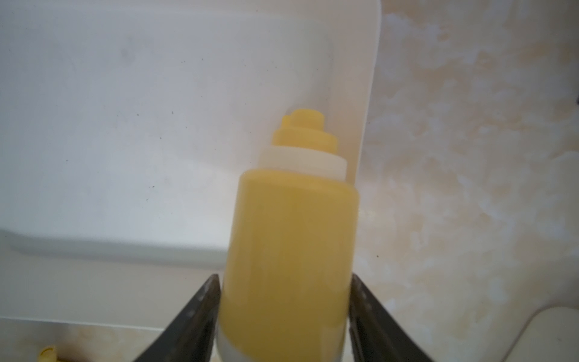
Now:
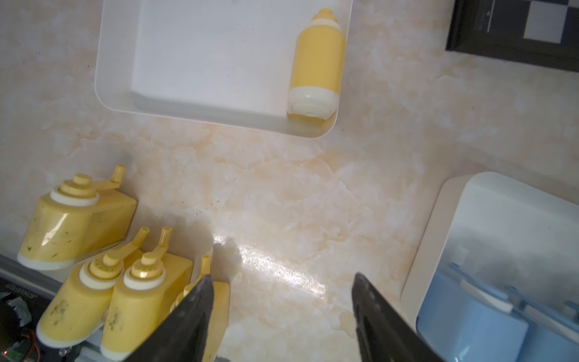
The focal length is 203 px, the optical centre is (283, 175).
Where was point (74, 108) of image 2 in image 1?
out of view
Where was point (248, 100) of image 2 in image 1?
[220, 226]
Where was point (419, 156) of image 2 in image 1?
[500, 281]
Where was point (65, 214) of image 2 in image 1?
out of view
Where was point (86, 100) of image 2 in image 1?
out of view
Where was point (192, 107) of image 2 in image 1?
[132, 245]
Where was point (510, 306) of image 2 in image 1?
out of view
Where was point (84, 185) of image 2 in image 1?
out of view
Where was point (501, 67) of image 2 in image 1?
out of view
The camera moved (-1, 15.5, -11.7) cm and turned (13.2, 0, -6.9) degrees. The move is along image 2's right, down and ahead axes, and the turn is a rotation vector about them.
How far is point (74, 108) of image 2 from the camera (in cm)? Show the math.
Match in image 1: out of view, so can't triangulate
Estimated depth ~ 27.2 cm
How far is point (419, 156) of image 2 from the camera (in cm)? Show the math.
Match in image 1: (500, 281)
Lens distortion: small, but non-square pixels can throw off triangulation
Estimated depth ~ 25.3 cm
